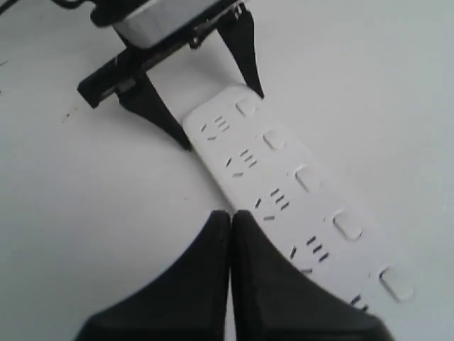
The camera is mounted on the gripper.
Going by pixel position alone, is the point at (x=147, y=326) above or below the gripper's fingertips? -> below
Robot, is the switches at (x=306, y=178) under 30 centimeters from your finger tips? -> yes
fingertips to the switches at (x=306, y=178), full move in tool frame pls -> 5.9 centimeters right, 3.0 centimeters down and 13.2 centimeters forward
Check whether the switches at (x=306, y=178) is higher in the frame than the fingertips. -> yes
